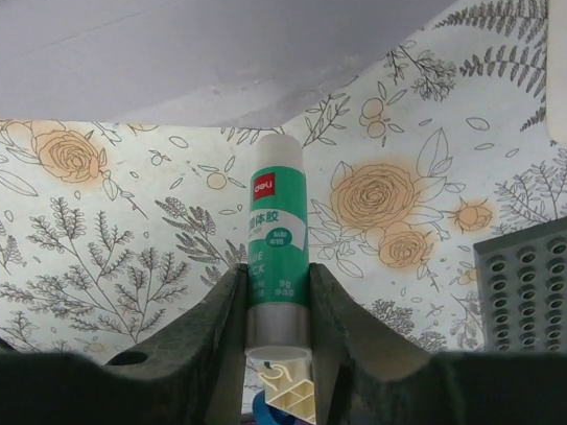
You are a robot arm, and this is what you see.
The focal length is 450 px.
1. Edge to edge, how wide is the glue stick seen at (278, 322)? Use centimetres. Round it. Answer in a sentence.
The true width of the glue stick seen at (278, 322) is 2 cm.
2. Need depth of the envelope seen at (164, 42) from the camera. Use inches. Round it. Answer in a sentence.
The estimated depth of the envelope seen at (164, 42) from the camera is 7 in.
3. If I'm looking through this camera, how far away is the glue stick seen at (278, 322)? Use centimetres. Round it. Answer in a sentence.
The glue stick seen at (278, 322) is at a depth of 12 cm.
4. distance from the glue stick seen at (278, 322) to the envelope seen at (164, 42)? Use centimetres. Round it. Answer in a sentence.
The envelope seen at (164, 42) lies at a distance from the glue stick seen at (278, 322) of about 11 cm.
